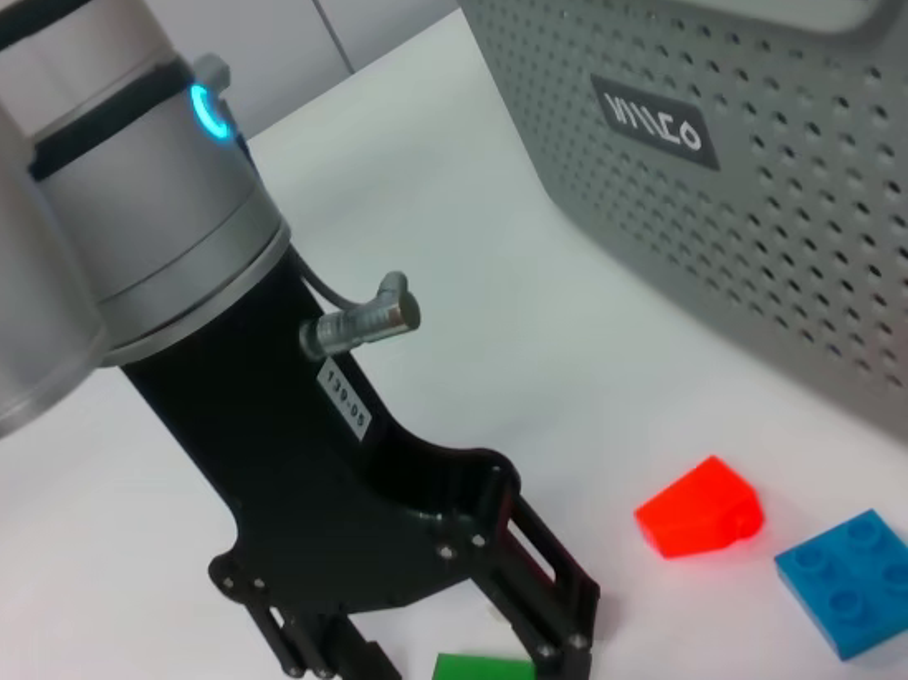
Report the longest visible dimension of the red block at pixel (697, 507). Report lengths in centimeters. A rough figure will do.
3
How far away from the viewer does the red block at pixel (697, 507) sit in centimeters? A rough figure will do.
30
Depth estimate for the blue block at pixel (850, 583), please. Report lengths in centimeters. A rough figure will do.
27
